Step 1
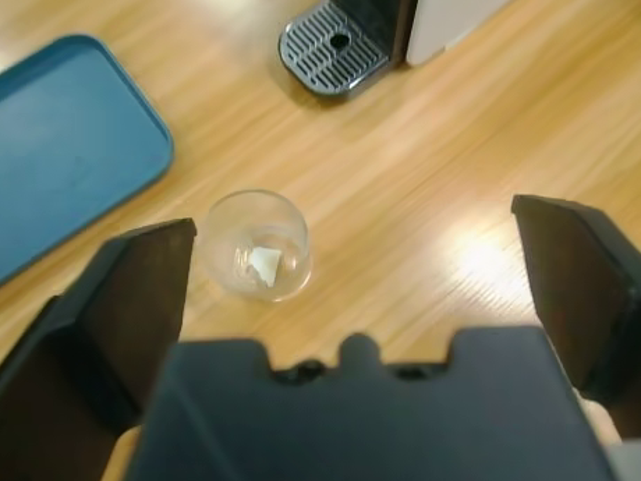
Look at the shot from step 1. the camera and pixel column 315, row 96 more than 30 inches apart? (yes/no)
No

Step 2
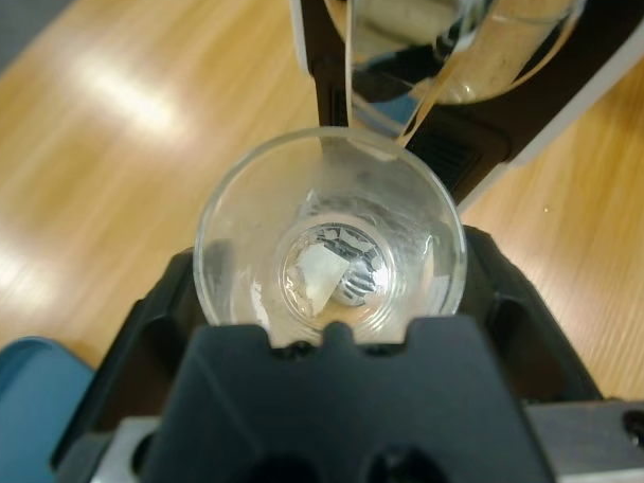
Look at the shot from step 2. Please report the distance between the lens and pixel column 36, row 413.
The depth is 7.9 inches.

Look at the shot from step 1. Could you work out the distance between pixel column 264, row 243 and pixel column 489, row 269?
They're about 7.6 inches apart.

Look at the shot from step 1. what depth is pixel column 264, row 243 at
Maybe 14.1 inches.

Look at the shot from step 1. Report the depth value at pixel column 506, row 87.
That's 15.0 inches.

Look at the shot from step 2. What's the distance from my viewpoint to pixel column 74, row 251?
9.3 inches from the camera.

